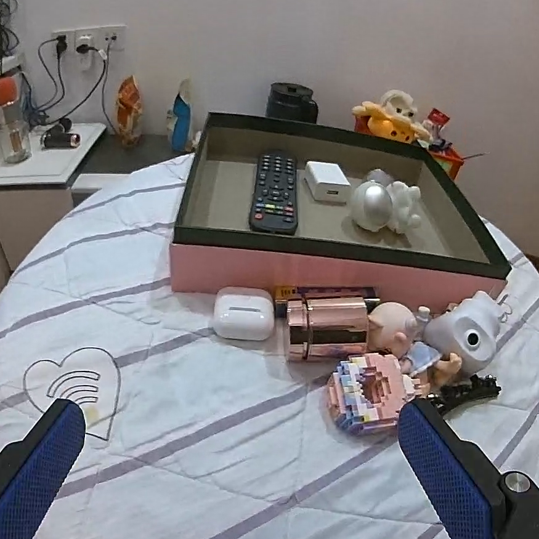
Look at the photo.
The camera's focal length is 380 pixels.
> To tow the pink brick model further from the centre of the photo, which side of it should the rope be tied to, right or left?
right
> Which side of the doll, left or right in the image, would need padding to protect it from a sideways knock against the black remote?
left
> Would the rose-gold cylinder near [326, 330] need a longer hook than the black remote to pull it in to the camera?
no
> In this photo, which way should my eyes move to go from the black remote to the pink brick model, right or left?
right
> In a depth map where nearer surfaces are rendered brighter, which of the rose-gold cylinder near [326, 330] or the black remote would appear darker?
the black remote
